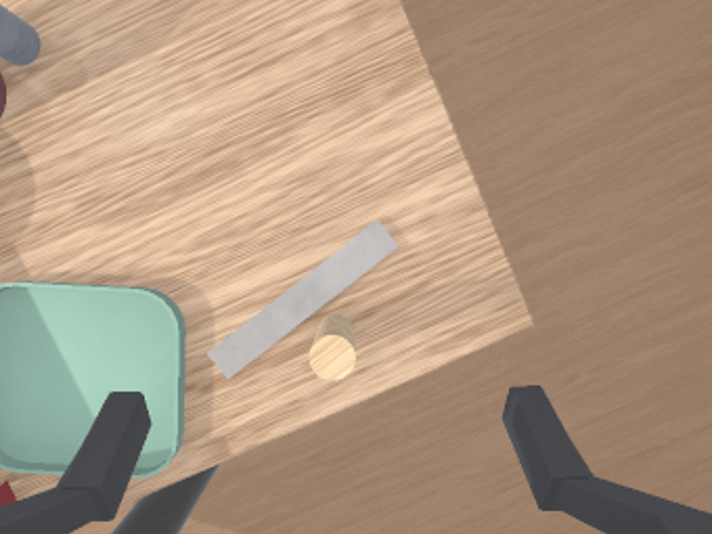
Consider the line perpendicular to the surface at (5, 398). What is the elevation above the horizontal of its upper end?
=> About 90°.
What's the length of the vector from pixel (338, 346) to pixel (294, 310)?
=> About 8.8 centimetres.
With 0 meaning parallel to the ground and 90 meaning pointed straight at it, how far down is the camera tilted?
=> About 88°.
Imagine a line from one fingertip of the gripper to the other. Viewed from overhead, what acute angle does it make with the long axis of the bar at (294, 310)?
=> About 38°.
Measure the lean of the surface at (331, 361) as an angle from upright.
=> About 90°.
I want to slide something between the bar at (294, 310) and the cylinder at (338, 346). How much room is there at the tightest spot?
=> About 0.8 centimetres.
